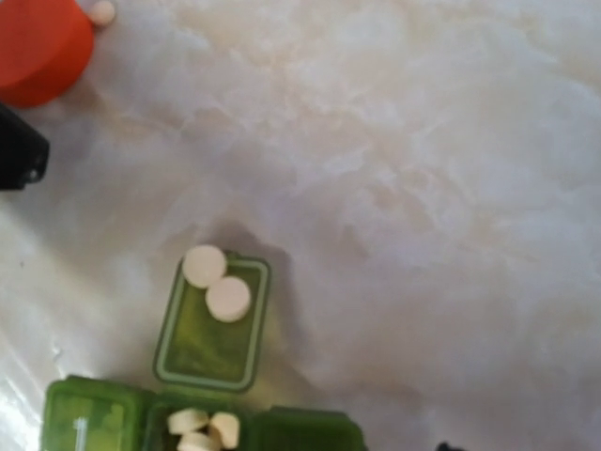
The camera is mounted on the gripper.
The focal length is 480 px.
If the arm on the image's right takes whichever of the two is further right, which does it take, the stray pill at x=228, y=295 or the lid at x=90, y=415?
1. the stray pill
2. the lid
1
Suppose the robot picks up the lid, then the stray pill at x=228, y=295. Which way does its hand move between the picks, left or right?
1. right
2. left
1
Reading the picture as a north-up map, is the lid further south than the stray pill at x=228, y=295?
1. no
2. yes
2
